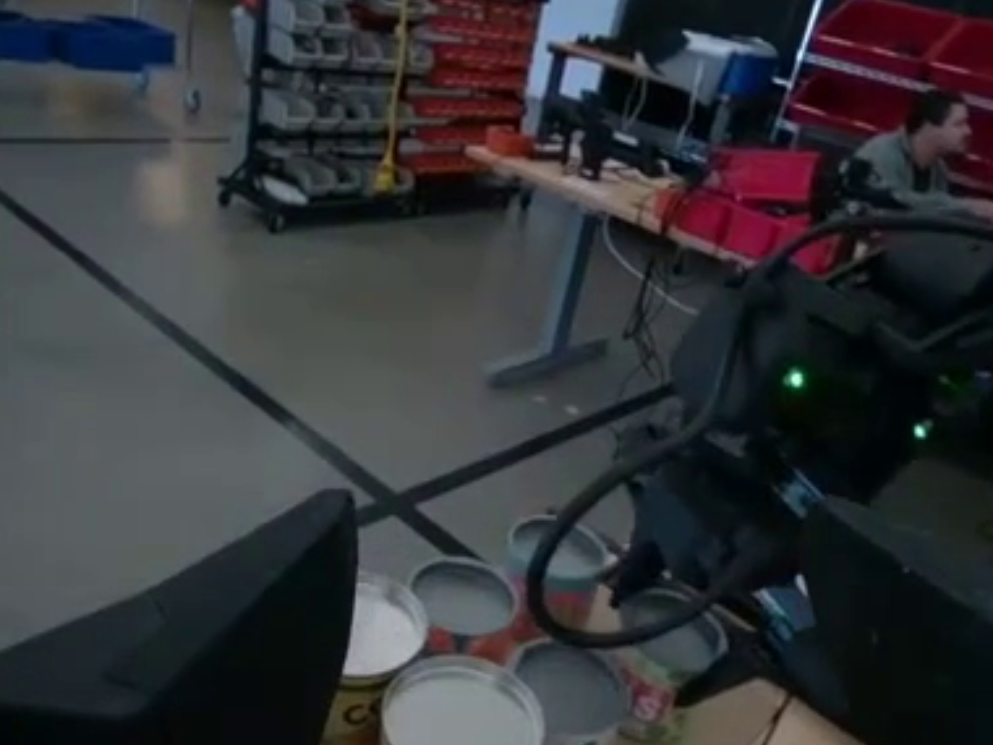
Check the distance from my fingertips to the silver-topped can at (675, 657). ~39.2 centimeters
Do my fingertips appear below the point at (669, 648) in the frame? no
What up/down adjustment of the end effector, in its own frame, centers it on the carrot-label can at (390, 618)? down by 17.3 centimeters
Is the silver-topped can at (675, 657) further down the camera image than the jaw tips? yes
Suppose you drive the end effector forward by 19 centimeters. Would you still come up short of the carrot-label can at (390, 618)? yes
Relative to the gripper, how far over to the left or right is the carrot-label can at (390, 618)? left by 7.0 centimeters
